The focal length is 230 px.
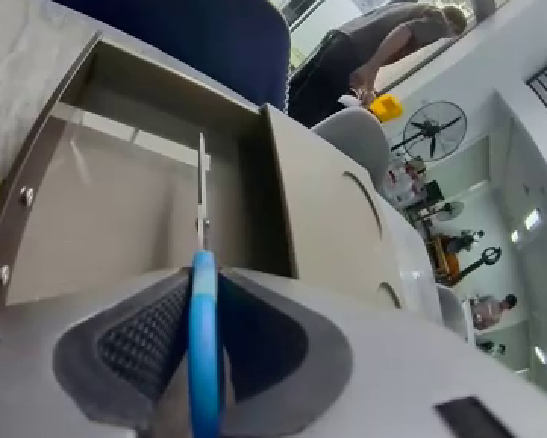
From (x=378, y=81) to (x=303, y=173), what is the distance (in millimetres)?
3288

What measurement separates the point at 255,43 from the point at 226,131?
0.14 m

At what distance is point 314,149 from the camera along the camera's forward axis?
196mm

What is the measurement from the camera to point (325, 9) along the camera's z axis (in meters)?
1.68

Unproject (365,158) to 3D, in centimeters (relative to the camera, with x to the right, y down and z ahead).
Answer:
(23.7, -14.2, 56.7)

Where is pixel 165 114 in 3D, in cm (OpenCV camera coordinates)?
(-7.9, -7.7, 14.4)

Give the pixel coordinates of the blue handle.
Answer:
(203, 359)

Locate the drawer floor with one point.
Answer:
(105, 215)

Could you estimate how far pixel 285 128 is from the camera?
17.2 cm

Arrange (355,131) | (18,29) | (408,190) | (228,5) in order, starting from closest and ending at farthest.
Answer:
(18,29) < (228,5) < (355,131) < (408,190)

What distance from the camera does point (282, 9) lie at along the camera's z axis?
1639 mm

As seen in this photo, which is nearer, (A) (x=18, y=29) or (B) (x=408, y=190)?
(A) (x=18, y=29)

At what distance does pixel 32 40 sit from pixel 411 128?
2886 mm

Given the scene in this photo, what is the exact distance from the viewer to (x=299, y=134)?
185 millimetres

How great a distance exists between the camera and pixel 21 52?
0.215 feet

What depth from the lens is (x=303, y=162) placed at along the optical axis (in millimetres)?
173

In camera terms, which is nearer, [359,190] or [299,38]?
[359,190]

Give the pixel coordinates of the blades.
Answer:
(202,184)

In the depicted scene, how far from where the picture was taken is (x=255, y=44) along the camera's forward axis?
21.5cm

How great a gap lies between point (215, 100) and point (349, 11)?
2632 millimetres
